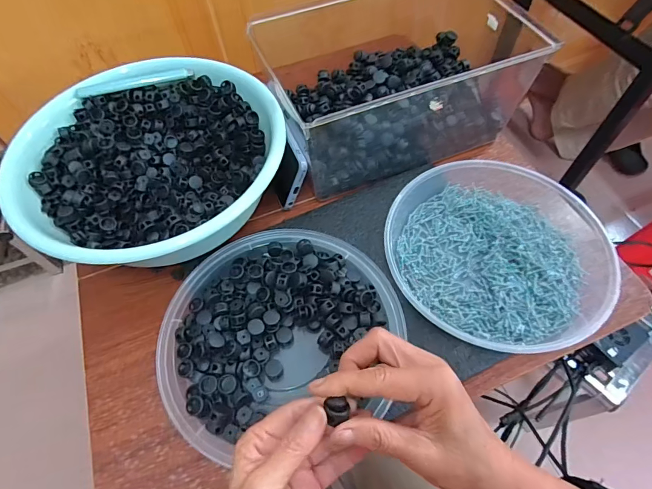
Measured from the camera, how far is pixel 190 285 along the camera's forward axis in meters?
0.42

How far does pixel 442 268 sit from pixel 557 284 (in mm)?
116

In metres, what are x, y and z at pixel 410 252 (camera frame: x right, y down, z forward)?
(0.094, 0.009, 0.436)

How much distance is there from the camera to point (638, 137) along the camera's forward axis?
3.907ft

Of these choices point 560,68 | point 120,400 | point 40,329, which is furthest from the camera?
point 560,68

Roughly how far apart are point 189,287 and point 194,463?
167mm

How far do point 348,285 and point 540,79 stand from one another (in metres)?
1.17

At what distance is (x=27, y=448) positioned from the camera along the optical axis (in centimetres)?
91.0

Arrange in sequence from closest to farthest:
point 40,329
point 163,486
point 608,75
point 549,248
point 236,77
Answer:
point 163,486 → point 549,248 → point 236,77 → point 608,75 → point 40,329

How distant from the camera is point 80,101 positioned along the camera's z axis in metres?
0.49

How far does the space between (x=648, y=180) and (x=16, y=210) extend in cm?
151.7

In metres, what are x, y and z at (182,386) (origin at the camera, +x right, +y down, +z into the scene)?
(-0.135, 0.134, 0.369)

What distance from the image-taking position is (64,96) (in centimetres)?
47.6

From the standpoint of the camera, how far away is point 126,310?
0.43 meters

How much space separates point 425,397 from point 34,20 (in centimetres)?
78.7

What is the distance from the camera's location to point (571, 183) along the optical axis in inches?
37.34

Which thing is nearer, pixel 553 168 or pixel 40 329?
pixel 40 329

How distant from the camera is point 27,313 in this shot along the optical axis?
1.02m

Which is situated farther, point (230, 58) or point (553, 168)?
point (553, 168)

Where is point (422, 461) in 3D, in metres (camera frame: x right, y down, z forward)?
(0.057, 0.127, 0.230)

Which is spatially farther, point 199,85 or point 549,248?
point 199,85

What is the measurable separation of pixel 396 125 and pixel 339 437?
14.78 inches

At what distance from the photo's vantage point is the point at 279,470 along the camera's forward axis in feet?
0.74
